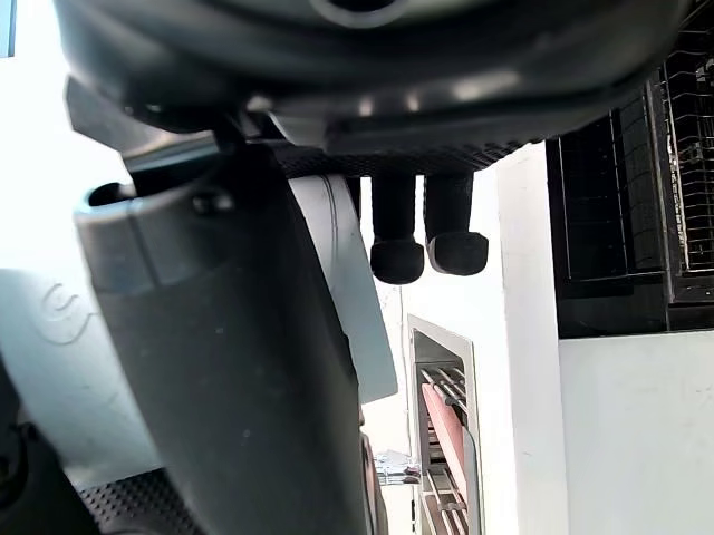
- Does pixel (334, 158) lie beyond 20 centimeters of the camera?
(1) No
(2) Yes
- 1
